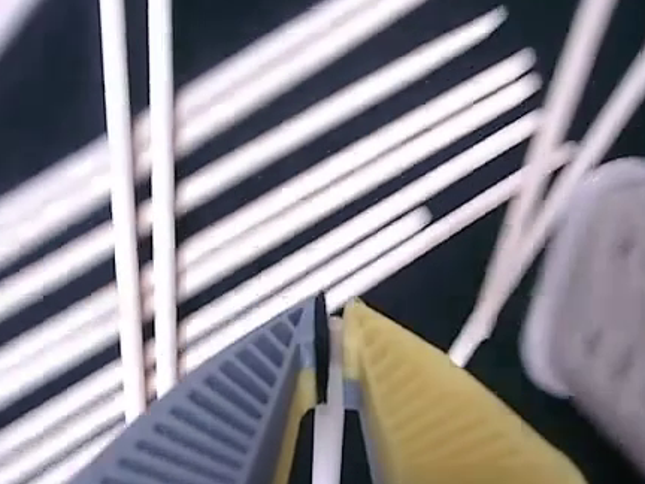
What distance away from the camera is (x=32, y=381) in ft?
0.63

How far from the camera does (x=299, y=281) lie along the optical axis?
0.19 metres

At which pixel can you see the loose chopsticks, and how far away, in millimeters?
(350, 151), 188 millimeters

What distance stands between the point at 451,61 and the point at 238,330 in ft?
0.32

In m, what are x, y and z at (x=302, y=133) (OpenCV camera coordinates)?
(-0.006, -0.030, 0.186)

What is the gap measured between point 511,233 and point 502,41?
2.18 inches

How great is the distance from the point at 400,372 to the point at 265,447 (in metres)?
0.03

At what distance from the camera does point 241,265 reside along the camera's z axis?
0.19m

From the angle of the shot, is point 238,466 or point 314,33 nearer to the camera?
point 238,466

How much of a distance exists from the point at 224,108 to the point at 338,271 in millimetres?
54

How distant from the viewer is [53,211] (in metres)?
0.18

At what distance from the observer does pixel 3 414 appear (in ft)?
0.64

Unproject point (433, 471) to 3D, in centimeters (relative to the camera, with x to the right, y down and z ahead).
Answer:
(1.4, 2.9, 8.8)

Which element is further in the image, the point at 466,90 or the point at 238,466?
the point at 466,90

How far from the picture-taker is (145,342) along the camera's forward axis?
193mm

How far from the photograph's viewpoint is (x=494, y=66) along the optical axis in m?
0.19

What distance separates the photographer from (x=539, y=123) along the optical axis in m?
0.19
